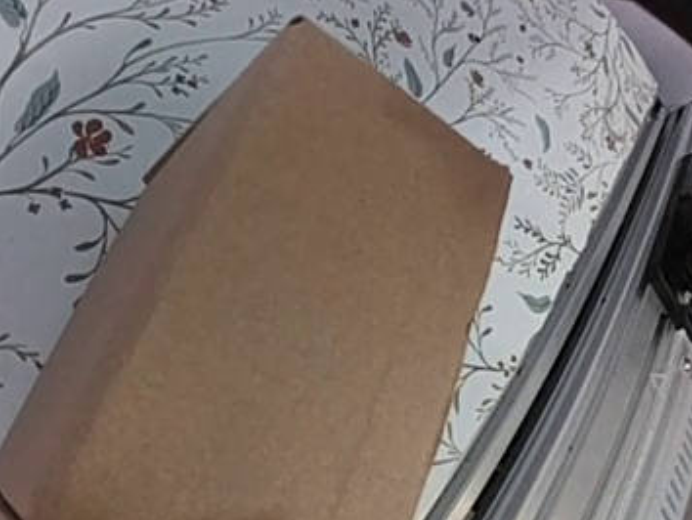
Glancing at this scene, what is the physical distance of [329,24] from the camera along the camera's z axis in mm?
305

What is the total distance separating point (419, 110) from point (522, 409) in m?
0.202

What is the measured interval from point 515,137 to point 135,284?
311 mm

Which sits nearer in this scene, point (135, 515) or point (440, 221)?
point (135, 515)

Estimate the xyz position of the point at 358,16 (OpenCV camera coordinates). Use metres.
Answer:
(0.007, -0.123, 0.322)

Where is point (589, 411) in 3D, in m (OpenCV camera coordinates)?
(0.129, 0.080, 0.331)

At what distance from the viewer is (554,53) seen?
447 mm

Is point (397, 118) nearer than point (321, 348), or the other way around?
point (321, 348)

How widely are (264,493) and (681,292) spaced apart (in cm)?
40.9

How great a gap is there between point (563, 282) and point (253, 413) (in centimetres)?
29.2

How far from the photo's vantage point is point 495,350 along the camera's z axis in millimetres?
301

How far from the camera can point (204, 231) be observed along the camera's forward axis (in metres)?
0.105

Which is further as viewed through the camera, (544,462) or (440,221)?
(544,462)

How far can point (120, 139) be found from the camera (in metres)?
0.219

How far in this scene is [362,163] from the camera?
0.127 meters

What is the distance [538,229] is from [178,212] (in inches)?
11.00

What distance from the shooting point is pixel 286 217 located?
0.114 meters

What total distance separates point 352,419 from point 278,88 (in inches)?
2.43

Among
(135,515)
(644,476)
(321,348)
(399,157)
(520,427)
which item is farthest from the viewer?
(644,476)

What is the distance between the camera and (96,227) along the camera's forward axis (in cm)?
20.4

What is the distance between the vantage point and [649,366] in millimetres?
385

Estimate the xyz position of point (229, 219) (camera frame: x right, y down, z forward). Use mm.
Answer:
(-19, -7, 108)

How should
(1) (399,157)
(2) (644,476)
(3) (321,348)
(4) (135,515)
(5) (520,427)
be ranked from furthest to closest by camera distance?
(2) (644,476) → (5) (520,427) → (1) (399,157) → (3) (321,348) → (4) (135,515)
